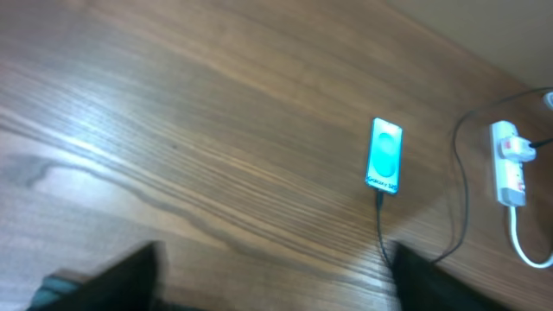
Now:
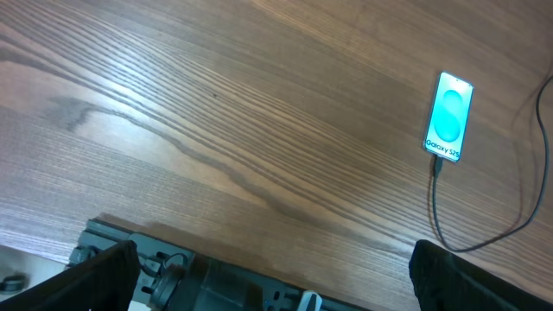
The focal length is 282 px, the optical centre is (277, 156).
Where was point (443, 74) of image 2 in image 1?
[376, 120]
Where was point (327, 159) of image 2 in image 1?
[281, 199]
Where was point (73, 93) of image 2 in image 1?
[33, 151]
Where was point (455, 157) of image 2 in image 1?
[394, 190]
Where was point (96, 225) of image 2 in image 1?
[52, 282]
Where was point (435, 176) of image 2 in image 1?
[378, 208]
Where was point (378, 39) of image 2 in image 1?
[319, 92]
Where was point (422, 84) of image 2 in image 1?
[359, 129]
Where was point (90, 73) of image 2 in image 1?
[52, 131]
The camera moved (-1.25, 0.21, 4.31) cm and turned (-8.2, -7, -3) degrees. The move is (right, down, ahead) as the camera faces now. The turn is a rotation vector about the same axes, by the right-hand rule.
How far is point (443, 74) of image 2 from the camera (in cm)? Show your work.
Match in image 1: (376, 120)
Lens distortion: small
With the camera's turn undone = (376, 120) rotated by (8.2, 7, 3) degrees = (423, 81)
Disparity in x = 423 - 443 = -20 px
Pixels from centre = 423 - 277 = 146 px
Depth = (focal length × move right - pixels from centre × move ahead) / disparity = (282 × (-1.25) - 146 × 4.31) / (-20) = (-352.5 - 629.26) / (-20) = -981.76 / (-20) = 49.1 cm
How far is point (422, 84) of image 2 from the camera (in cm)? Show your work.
Match in image 1: (359, 129)
Lens distortion: small
With the camera's turn undone = (359, 129) rotated by (8.2, 7, 3) degrees = (403, 91)
Disparity in x = 403 - 422 = -19 px
Pixels from centre = 403 - 277 = 126 px
Depth = (focal length × move right - pixels from centre × move ahead) / disparity = (282 × (-1.25) - 126 × 4.31) / (-19) = (-352.5 - 543.06) / (-19) = -895.56 / (-19) = 47.1 cm
